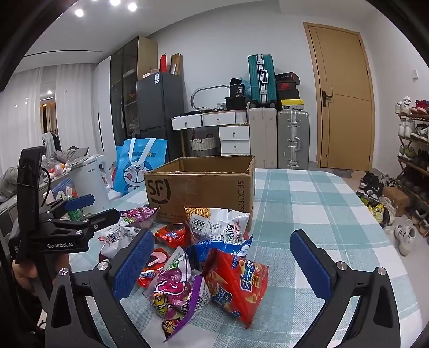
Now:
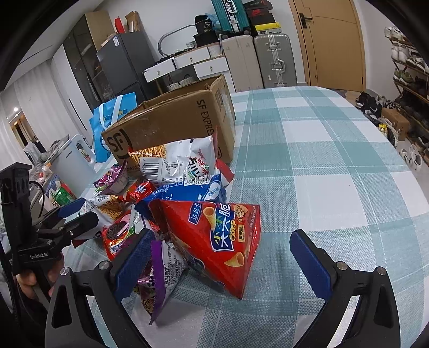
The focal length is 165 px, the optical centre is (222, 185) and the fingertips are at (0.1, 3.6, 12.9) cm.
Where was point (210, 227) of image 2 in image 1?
[241, 273]
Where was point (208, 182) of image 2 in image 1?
[240, 244]
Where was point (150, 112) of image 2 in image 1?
[197, 176]
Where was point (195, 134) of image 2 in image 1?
[229, 205]
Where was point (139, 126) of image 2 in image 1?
[183, 183]
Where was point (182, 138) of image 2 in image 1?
[221, 206]
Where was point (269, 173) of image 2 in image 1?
[277, 245]
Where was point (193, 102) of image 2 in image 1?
[234, 181]
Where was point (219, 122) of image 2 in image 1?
[250, 201]
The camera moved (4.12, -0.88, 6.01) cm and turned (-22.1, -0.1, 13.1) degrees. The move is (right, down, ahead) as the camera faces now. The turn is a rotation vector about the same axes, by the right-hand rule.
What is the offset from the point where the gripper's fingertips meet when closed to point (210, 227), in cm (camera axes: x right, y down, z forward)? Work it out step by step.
Match in image 1: (241, 273)
Lens distortion: too large to triangulate
Depth by eye ≈ 11.4 cm
Right of the camera = (x - centre x) · depth / focal length = (210 - 222) · 11.4 / 165 = -0.8 cm
Down from the camera = (y - centre y) · depth / focal length = (227 - 185) · 11.4 / 165 = 2.9 cm
From the fingertips = (right, down, depth) - fingertips = (-0.8, 2.9, 11.4) - (0.1, 3.6, 12.9) = (-0.9, -0.7, -1.5) cm
Between the fingers? maybe
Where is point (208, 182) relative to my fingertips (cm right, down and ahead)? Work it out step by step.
Match in image 1: (240, 244)
Lens distortion: small
Corrected for the turn = (240, 244) rotated by (22.1, 0.1, -13.1) degrees = (244, 173)
Parallax in x = 244 - 208 = 36 px
Pixels from centre = 244 - 222 = 22 px
Depth = (focal length · move right - pixels from centre · move ahead) / parallax = (165 · 4.12 - 22 · 6.01) / 36 = (679.8 - 132.22) / 36 = 547.58 / 36 = 15.2 cm
Right of the camera = (x - centre x) · depth / focal length = (208 - 222) · 15.2 / 165 = -1.3 cm
Down from the camera = (y - centre y) · depth / focal length = (182 - 185) · 15.2 / 165 = -0.3 cm
From the fingertips = (right, down, depth) - fingertips = (-1.3, -0.3, 15.2) - (0.1, 3.6, 12.9) = (-1.4, -3.9, 2.3) cm
Between the fingers? no
